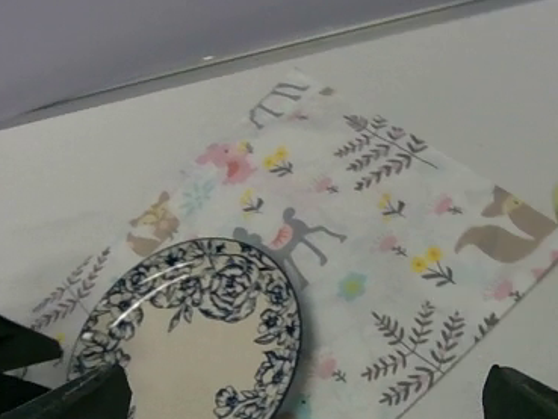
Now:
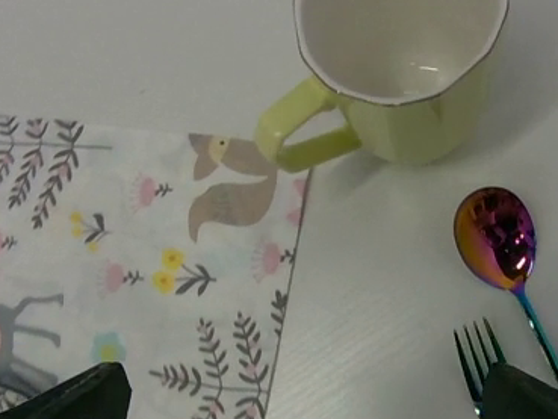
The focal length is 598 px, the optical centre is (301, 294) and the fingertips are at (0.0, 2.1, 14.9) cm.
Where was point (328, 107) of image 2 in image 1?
out of view
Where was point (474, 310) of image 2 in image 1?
out of view
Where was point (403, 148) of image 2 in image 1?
out of view
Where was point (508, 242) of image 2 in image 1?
out of view
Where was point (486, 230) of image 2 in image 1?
out of view
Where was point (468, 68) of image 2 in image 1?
out of view
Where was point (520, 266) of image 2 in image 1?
out of view
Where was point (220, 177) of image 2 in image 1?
[500, 222]
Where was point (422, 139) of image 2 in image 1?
out of view
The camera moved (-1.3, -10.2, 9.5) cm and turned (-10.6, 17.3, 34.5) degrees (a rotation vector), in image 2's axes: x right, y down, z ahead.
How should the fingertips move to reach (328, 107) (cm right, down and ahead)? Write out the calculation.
Match in image 1: out of view, so can't triangulate
Depth by eye ≈ 24.7 cm
Right of the camera = (x − centre x) × depth / focal length = (328 − 301) × 24.7 / 598 = 1.1 cm
Down from the camera = (y − centre y) × depth / focal length = (107 − 294) × 24.7 / 598 = -7.7 cm
From the fingertips = (right, down, depth) − fingertips = (1.1, -7.7, 24.7) − (0.0, 2.1, 14.9) = (1.1, -9.8, 9.8) cm
Is that point where the fingertips would close? no
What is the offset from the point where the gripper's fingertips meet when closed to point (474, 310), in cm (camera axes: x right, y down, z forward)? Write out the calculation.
Match in image 1: out of view, so can't triangulate
Depth by eye ≈ 31.2 cm
Right of the camera = (x − centre x) × depth / focal length = (474 − 301) × 31.2 / 598 = 9.0 cm
Down from the camera = (y − centre y) × depth / focal length = (310 − 294) × 31.2 / 598 = 0.8 cm
From the fingertips = (right, down, depth) − fingertips = (9.0, 0.8, 31.2) − (0.0, 2.1, 14.9) = (9.0, -1.3, 16.3) cm
Is that point where the fingertips would close? no
